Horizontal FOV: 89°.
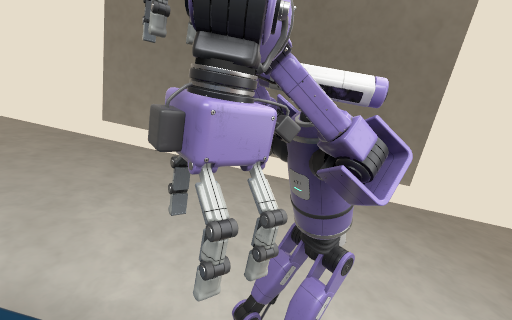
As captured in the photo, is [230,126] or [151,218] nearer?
[230,126]

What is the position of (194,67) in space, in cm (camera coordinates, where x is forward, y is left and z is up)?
(22.6, 5.3, 8.0)

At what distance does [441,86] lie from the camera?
188.71 inches

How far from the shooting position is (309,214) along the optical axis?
0.88m

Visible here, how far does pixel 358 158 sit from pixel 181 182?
43.1cm

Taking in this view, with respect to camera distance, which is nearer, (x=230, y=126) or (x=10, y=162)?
(x=230, y=126)

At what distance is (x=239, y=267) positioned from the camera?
2.08 metres

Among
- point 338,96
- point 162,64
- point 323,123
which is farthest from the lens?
point 162,64

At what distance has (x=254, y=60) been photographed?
22.2cm

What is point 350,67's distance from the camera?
4931 mm

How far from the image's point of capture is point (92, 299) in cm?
157.7

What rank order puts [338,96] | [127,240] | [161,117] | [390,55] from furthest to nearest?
[390,55] → [127,240] → [338,96] → [161,117]

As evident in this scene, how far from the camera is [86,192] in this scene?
108.81 inches

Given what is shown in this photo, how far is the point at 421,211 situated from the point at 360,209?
3.791ft

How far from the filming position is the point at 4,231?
199.1 cm

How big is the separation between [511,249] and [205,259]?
4.65 metres

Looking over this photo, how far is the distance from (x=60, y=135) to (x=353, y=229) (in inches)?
187.86

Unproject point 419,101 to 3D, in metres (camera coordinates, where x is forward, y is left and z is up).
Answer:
(4.908, -3.065, 1.097)

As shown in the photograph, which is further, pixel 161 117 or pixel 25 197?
pixel 25 197

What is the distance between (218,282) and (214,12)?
219mm

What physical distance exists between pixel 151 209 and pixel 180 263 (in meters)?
0.88

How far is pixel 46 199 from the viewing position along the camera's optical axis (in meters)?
2.50

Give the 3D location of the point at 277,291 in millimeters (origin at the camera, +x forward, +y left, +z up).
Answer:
(1086, -89, -546)
